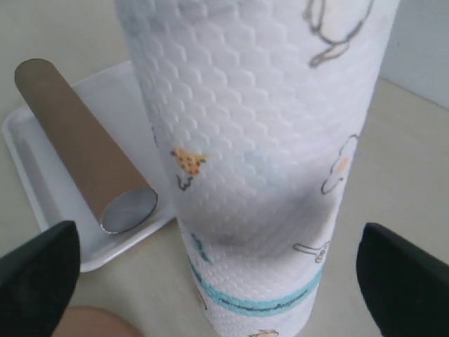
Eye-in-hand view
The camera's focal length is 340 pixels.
**Would shifting the paper towel roll at (257, 87) a little to the right in the picture bring it closer to the cardboard tube at (119, 196) there?**
No

**Rebuilding this photo as paper cutout layers, should the cardboard tube at (119, 196) be placed behind the paper towel roll at (257, 87)?**
Yes

**If a spotlight crossed the photo starting at the right edge, would it light the white tray at (109, 93) before or after lighting the centre?**
After

**Would it be wrong to say the part of the white tray at (109, 93) is in the right half of the picture?**
Yes

**Once the picture is rotated 180 degrees, which would have the smaller top-origin y pixel value, the cardboard tube at (119, 196) or the paper towel roll at (257, 87)?**
The cardboard tube

**Treating the image as a 2D array with row 0 at the bottom, is the cardboard tube at (119, 196) in a higher-numbered row than the paper towel roll at (257, 87)?**
No

